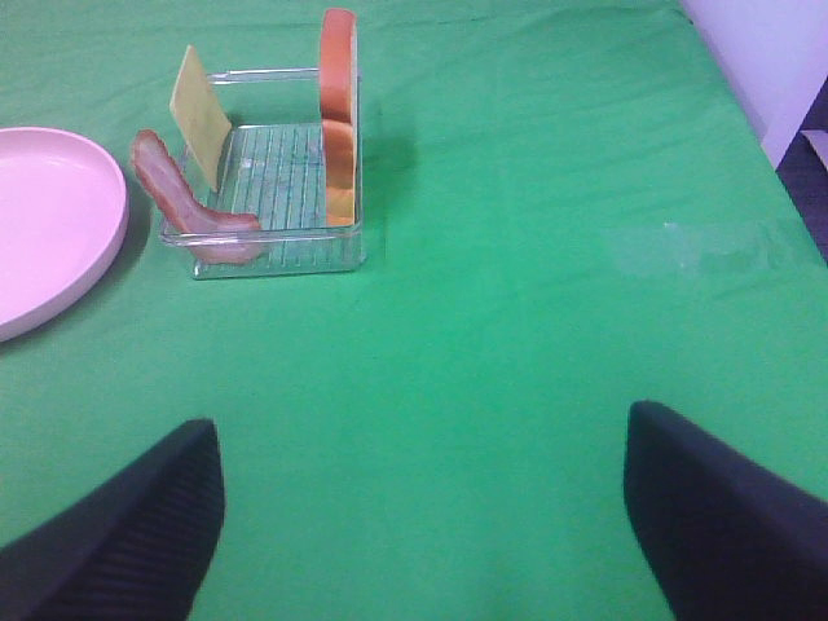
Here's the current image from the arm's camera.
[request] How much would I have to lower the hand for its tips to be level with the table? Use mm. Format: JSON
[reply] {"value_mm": 235}
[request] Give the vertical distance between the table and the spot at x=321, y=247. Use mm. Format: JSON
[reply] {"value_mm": 16}
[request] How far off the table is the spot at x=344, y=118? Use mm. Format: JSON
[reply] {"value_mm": 99}
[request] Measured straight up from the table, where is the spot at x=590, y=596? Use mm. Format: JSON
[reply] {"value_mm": 0}
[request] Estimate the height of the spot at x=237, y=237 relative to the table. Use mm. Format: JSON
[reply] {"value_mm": 33}
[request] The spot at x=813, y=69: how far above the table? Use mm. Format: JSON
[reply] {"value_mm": 35}
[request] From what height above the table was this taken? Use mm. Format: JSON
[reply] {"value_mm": 348}
